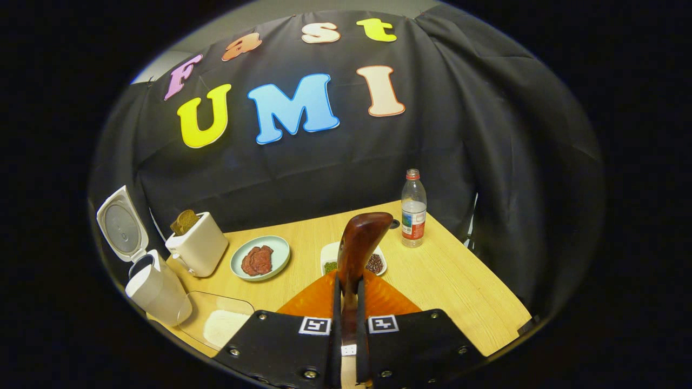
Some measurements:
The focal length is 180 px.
Camera distance of point (379,147)? Give it in inches. A rough figure will do. Leave out the unit. -> 28
I want to know how far point (379,147) is from point (240,162). Give it in inches. A rough figure will do. Leave out the unit. -> 24
Judging from the image, how far is point (285,164) from point (321,145)? Give it in inches. A rough figure will do. Leave out the unit. -> 7
Can you tell me which is farther away, point (323,156) or point (404,322)? -> point (323,156)
please estimate depth for point (388,91)
Give it in inches. A rough figure will do. Leave out the unit. -> 24
